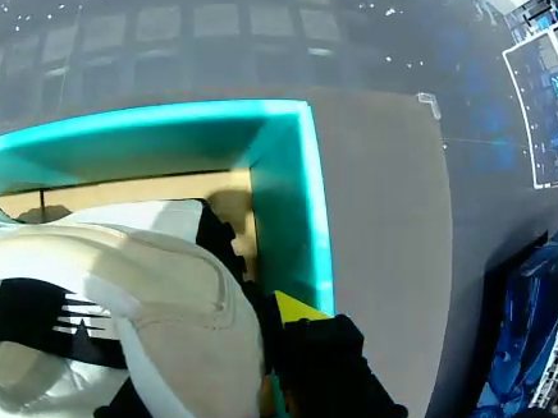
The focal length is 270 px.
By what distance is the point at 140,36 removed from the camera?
0.745ft

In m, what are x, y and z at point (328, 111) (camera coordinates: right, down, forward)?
(0.056, -0.107, 0.284)

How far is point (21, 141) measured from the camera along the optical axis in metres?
0.084

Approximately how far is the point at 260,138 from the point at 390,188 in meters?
0.211

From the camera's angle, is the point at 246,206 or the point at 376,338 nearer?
the point at 246,206

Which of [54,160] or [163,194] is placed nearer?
[54,160]

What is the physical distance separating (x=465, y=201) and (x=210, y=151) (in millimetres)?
381

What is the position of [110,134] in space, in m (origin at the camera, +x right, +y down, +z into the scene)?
(-0.077, -0.034, 0.105)

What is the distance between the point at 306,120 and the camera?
4.83 inches

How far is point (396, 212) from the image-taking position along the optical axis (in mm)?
306

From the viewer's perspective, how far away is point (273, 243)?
0.196m

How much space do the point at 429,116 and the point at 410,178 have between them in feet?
0.348

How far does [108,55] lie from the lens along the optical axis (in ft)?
0.714

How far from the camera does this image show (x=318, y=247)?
0.124 meters

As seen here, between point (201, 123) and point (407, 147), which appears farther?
point (407, 147)

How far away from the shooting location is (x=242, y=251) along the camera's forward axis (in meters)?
0.247

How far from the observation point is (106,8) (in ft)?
0.697

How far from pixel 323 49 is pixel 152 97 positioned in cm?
20.7

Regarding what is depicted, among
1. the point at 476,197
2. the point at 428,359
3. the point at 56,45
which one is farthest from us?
the point at 476,197

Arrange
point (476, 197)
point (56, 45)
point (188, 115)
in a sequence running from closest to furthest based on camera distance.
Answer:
point (188, 115), point (56, 45), point (476, 197)

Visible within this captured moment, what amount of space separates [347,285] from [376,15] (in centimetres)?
38.4

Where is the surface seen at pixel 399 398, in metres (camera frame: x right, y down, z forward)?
(0.194, 0.291, 0.312)

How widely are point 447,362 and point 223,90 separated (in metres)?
0.533
